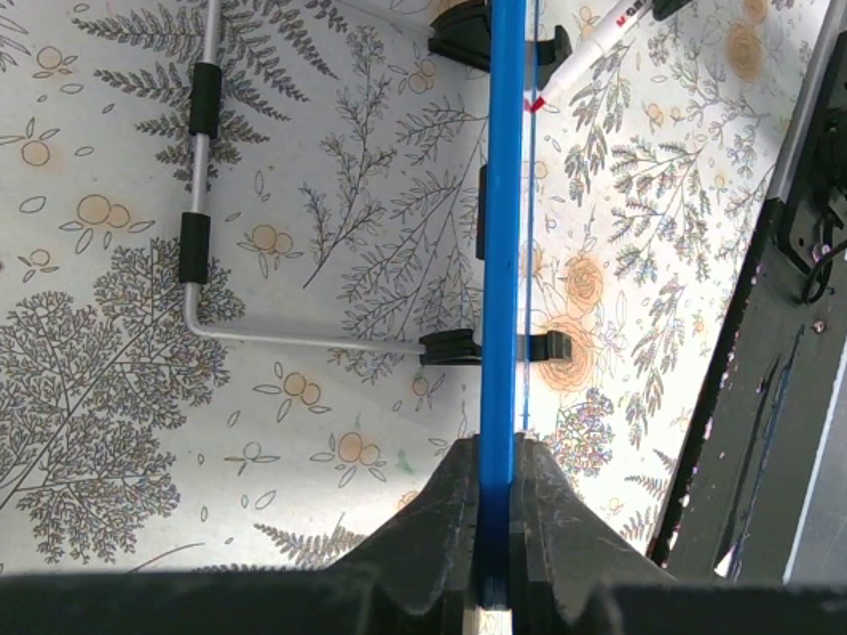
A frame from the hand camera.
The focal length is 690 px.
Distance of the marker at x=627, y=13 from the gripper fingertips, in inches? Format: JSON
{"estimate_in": 7.6}
